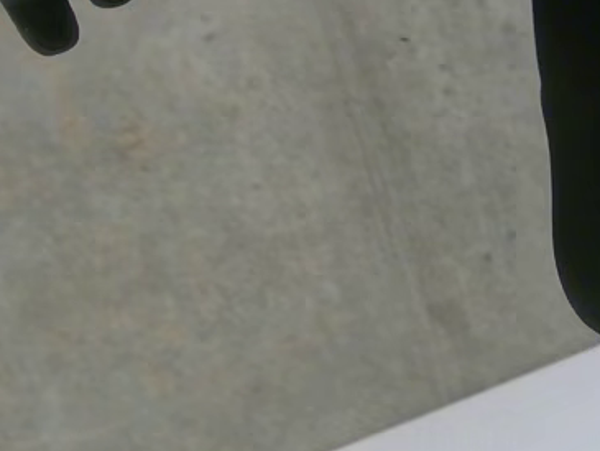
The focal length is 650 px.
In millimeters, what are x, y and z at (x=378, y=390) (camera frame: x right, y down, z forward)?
(92, 193, 760)

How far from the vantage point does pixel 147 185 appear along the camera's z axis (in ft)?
2.295

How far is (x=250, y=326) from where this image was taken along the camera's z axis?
730 millimetres

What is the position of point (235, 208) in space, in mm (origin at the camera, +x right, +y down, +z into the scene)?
(-71, -20, 716)

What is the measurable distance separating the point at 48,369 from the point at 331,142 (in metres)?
0.395

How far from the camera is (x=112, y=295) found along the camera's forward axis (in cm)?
70.4

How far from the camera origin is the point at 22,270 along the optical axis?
688 mm

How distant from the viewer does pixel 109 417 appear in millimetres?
716

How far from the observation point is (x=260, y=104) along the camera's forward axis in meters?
0.711

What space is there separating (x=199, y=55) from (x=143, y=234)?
20.4 centimetres

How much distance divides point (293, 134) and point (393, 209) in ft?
0.475

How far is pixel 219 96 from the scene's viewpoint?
27.70 inches

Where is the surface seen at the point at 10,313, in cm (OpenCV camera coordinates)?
(-30.7, 9.3, 69.0)

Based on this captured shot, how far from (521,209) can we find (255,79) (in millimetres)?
350

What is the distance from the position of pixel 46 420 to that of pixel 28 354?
0.075 metres

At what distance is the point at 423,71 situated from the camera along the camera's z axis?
73.6cm

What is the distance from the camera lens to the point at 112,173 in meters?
0.693

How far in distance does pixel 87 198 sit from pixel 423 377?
1.423ft
